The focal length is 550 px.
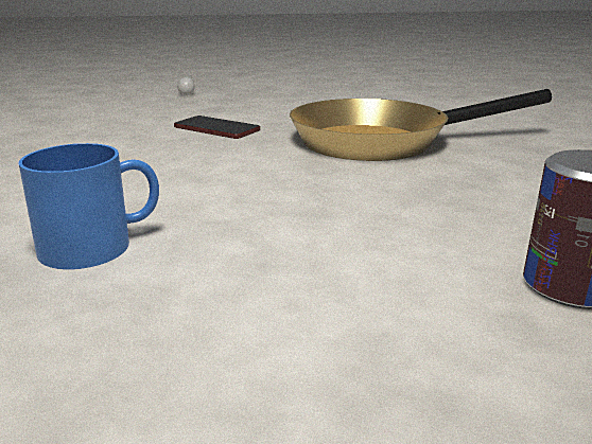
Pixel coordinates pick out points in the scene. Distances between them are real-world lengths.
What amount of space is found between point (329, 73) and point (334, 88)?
21.2cm

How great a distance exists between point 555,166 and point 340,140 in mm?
372

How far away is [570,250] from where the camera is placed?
43.5 centimetres

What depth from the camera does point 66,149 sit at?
0.527 m

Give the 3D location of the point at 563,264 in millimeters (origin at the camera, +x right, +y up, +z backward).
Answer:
(205, -32, -441)

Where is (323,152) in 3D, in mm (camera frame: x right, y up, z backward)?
(39, 104, -811)

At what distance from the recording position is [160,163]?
0.773 m

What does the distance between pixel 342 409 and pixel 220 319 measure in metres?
0.126

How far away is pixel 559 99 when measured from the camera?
1.172 meters

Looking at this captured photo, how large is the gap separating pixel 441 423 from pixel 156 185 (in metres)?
0.341

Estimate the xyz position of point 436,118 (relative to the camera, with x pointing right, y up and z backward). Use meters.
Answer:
(0.218, 0.164, -0.876)

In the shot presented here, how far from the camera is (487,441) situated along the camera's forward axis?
12.76 inches

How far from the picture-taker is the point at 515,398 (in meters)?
0.357

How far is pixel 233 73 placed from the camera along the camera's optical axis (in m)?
1.491

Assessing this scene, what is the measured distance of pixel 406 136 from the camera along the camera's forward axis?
2.499 feet

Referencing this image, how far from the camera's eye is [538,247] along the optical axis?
18.03 inches
